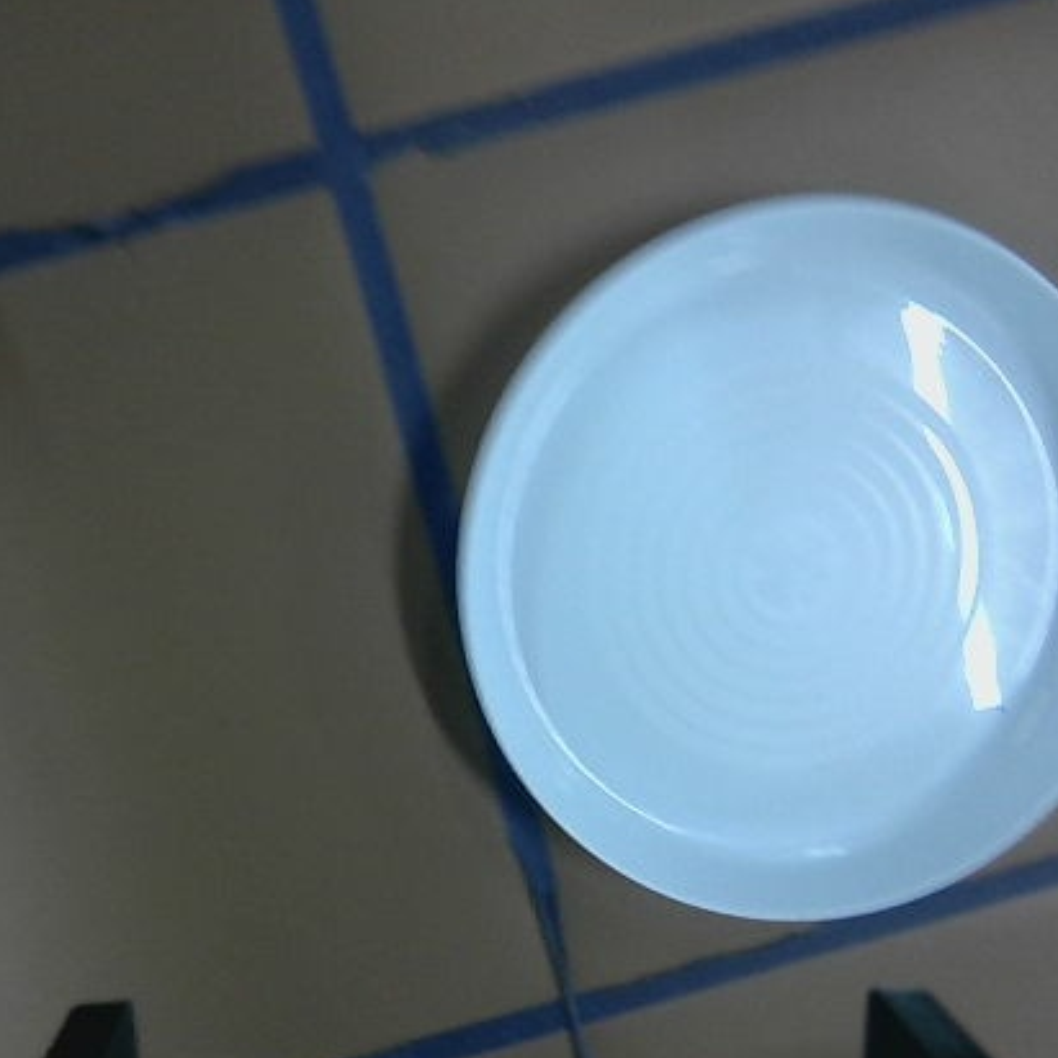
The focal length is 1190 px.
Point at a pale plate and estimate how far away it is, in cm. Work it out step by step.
Location: (814, 513)
Endpoints: (809, 196), (809, 917)
Apparent size = 917 - 196 = 721 px
Physical size ~ 19.5 cm
Depth = focal length * physical size / apparent size = 1190 * 19.5 / 721 = 32.2 cm
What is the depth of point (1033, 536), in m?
0.325
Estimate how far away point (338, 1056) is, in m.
0.346
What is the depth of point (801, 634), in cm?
32.6
